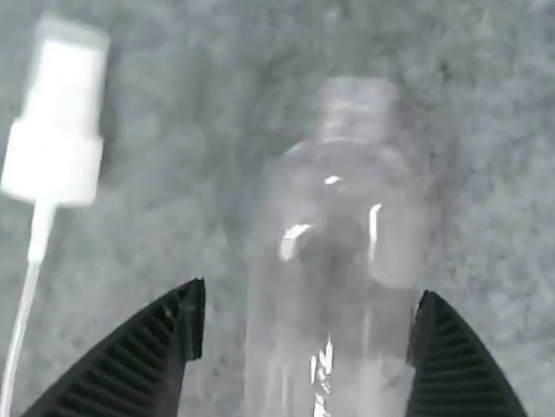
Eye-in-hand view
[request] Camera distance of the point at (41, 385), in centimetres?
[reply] 15.2cm
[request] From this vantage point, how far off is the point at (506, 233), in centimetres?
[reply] 14.8cm
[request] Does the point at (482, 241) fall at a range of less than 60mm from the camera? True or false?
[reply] false
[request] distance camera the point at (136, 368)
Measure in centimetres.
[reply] 9.9cm
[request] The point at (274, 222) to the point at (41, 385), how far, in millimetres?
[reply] 90mm
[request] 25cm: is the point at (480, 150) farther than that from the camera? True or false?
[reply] false
